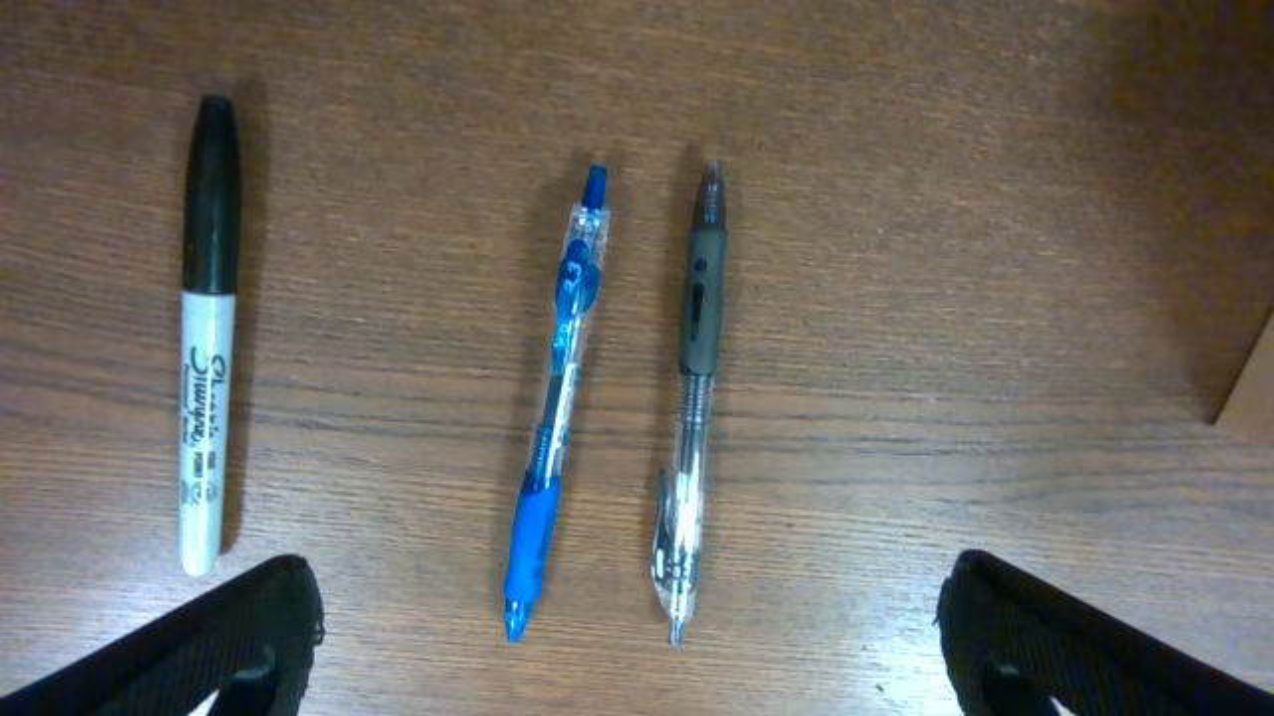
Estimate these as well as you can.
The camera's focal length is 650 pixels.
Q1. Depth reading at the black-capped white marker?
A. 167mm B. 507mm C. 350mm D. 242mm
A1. A

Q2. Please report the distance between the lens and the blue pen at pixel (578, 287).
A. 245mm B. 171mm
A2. B

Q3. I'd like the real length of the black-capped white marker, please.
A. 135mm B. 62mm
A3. A

